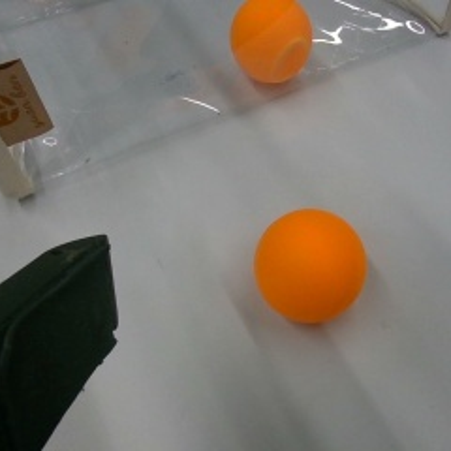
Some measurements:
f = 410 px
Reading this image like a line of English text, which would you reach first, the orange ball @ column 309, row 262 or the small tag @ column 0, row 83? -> the small tag
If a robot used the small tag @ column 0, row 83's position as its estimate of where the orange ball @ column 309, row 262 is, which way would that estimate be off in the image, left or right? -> left
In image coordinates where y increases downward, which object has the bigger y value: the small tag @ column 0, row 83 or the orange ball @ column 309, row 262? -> the orange ball
